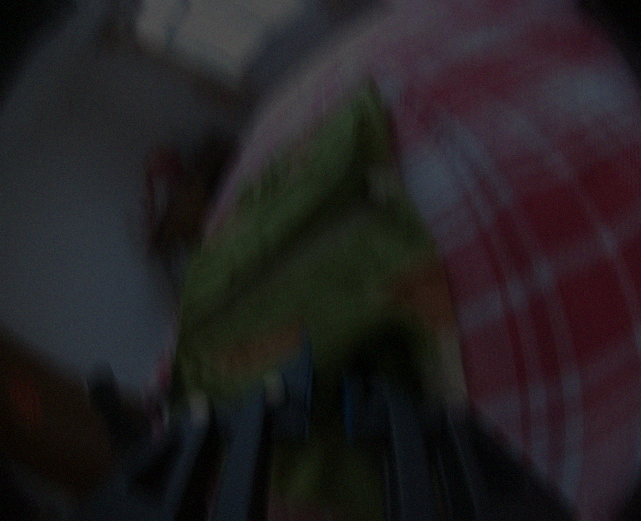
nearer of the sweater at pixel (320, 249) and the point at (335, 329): The point at (335, 329).
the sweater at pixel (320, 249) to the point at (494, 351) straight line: 5.1 inches.
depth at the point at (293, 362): 3.8 inches.
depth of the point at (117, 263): 57.5 inches.
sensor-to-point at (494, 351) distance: 2.9 inches.
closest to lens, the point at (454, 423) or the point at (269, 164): The point at (454, 423).
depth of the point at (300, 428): 2.6 inches.
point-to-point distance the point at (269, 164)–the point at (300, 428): 13.8 inches.
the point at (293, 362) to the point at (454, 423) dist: 2.6 inches.
